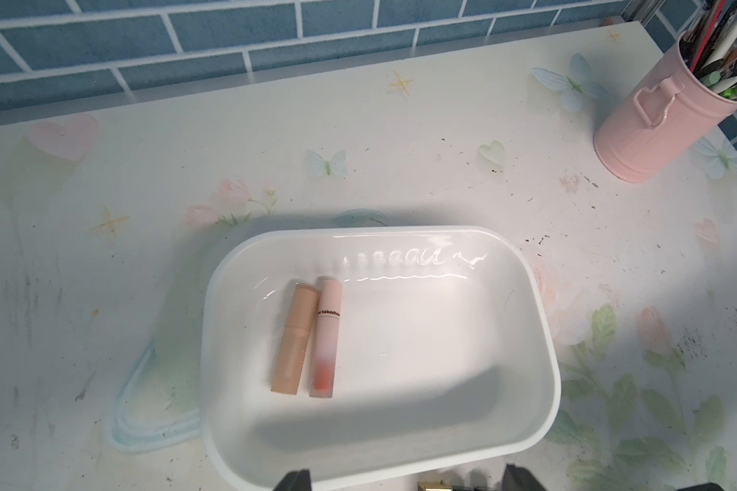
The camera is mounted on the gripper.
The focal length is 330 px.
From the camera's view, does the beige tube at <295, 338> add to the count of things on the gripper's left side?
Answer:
yes
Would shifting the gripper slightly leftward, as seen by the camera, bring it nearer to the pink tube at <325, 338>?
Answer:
yes
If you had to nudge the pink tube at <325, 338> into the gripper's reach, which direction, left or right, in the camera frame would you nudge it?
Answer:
right
